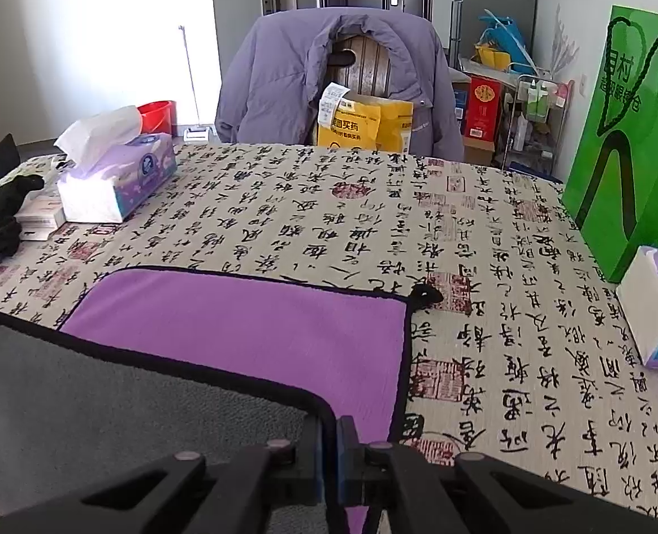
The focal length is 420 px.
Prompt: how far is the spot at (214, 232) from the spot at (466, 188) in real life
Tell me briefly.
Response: That's roughly 0.304 m.

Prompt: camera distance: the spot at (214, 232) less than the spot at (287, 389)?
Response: no

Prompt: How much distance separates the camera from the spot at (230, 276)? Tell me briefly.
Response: I'd say 0.364 m.

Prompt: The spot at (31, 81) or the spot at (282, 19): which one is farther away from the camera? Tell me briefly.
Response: I think the spot at (31, 81).

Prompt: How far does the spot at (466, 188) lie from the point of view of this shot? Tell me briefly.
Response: Roughly 0.500 m.

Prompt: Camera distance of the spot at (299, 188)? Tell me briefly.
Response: The camera is 0.501 m from the spot at (299, 188).

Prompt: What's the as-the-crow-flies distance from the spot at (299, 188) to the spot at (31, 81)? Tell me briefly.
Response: Just about 3.842 m.

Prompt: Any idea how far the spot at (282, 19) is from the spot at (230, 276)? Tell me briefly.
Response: It's about 0.817 m.

